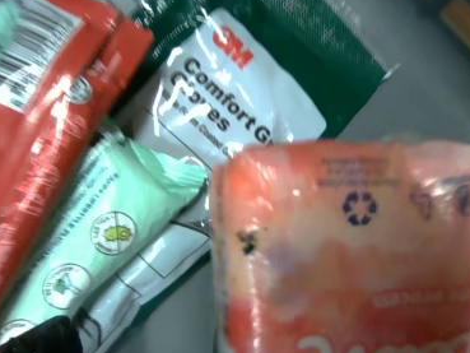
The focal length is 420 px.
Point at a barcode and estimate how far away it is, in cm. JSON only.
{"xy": [49, 24], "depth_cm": 11.2}
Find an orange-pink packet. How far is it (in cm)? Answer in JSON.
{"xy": [398, 320], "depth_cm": 5.8}
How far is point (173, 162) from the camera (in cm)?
13.6
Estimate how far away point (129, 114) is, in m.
0.134
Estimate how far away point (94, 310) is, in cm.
12.9
